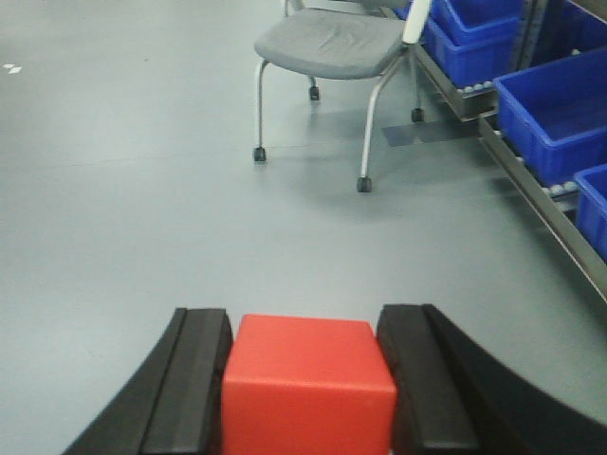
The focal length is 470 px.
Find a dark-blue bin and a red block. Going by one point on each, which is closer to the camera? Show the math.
Dark-blue bin: at (553, 103), depth ≈ 140.2 cm
Red block: at (310, 389), depth ≈ 10.1 cm
Compare the depths: 10.1 < 140.2
Answer: red block
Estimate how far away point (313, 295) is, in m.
1.315
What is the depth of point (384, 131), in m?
1.867
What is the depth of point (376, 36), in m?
1.546
